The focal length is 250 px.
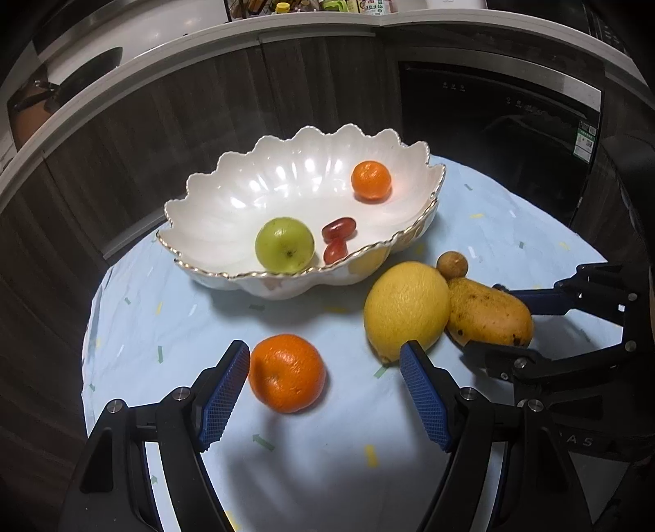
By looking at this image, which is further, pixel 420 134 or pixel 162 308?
pixel 420 134

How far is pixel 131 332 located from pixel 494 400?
12.36 inches

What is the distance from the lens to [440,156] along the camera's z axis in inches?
24.93

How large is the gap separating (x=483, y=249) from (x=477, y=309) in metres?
0.097

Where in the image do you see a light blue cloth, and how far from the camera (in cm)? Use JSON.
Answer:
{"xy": [310, 450], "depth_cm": 12.3}

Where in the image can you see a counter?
[286, 29]

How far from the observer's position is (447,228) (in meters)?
0.228

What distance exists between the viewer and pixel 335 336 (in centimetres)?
17.4

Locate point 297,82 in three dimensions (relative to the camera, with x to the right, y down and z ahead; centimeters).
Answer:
(-6.9, -49.8, 49.1)

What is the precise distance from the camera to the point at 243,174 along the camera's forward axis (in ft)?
0.997

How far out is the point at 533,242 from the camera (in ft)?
0.640

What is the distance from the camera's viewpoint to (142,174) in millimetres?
437

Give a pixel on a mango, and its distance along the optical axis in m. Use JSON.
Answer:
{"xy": [489, 313], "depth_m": 0.131}

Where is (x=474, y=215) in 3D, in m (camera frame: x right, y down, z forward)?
(0.164, -0.070, 0.235)

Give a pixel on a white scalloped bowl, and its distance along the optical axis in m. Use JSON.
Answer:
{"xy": [229, 204], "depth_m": 0.289}

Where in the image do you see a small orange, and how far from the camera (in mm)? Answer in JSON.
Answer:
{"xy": [370, 180], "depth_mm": 248}

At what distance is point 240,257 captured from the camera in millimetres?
238

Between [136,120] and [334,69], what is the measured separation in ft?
1.680

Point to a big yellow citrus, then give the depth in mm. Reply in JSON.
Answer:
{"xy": [405, 310], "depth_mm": 131}

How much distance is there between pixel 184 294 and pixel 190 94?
0.483 metres

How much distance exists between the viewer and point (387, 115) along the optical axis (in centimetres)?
67.8

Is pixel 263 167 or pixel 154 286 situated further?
pixel 263 167

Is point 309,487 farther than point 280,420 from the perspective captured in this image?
No
